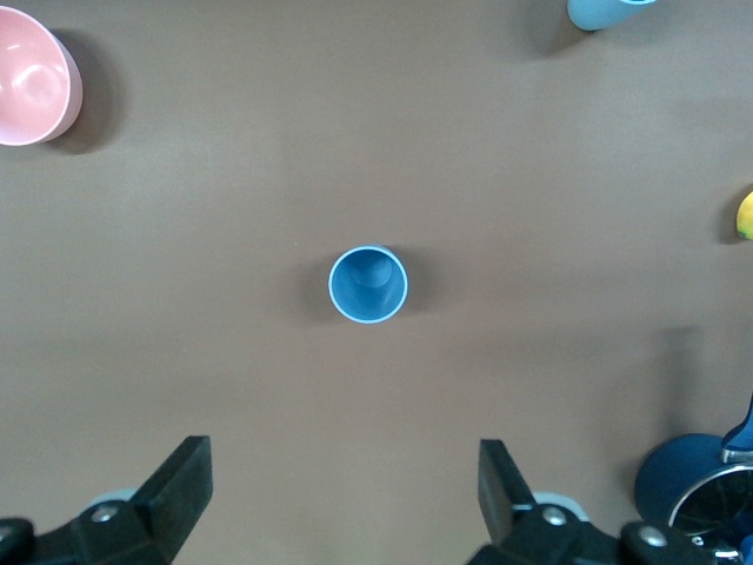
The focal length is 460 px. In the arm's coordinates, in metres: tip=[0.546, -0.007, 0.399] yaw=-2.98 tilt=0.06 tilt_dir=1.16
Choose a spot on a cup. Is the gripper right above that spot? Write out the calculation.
Cup: pixel (367, 277)
Spot straight below the gripper: (377, 279)
Gap right in the picture ≈ -0.013 m
Gap up in the picture ≈ 0.003 m
Picture right, in the arm's axes = (cos(yaw), sin(yaw)) = (cos(-2.98), sin(-2.98)) = (-0.987, -0.161)
Picture up, in the arm's axes = (-sin(yaw), cos(yaw)) = (0.161, -0.987)
Move = gap right × picture right + gap up × picture up = -0.013 × (-0.987, -0.161) + 0.003 × (0.161, -0.987) = (0.013, -0.001) m
Target = tip + move = (0.546, -0.007) + (0.013, -0.001) = (0.559, -0.008) m
Distance to move = √(0.013² + (-0.001)²) = 0.013 m
Lined up (within 0.02 m)? 0.013 < 0.02, so yes
